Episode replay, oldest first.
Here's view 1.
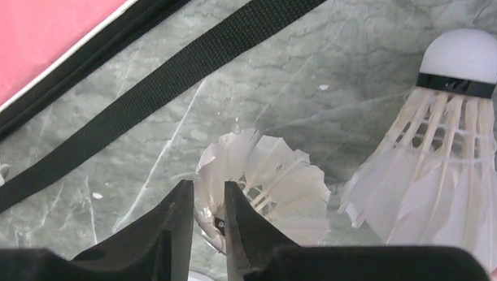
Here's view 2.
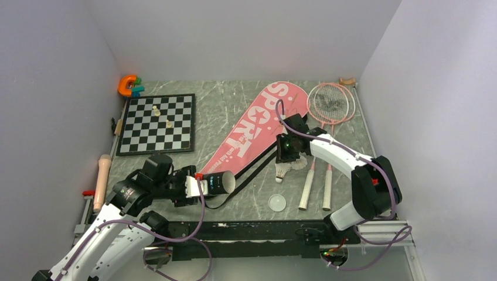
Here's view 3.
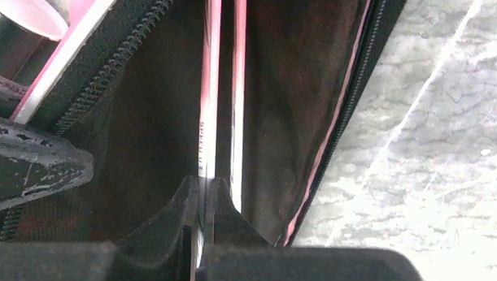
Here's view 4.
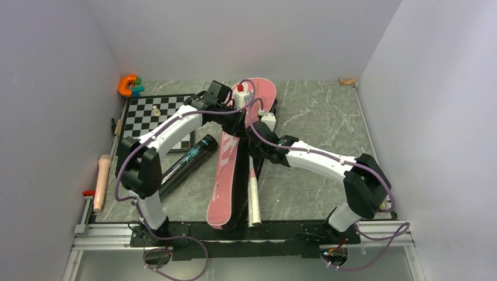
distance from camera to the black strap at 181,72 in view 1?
18.6 centimeters
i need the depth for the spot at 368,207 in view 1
14.3 centimeters
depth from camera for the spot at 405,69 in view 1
16.3 centimeters
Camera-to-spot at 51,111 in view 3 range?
7.8 centimeters
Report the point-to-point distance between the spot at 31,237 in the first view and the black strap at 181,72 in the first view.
21.6 centimeters
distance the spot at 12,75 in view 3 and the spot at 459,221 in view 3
30.5 centimeters
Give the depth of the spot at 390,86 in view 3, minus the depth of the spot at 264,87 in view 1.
4.5 centimeters
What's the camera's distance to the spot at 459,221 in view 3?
22.8 centimeters
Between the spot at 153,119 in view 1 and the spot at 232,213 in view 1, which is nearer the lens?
the spot at 232,213 in view 1
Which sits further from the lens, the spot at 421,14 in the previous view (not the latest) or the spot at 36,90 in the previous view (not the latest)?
the spot at 421,14 in the previous view (not the latest)
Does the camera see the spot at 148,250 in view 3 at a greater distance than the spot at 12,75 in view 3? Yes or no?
no
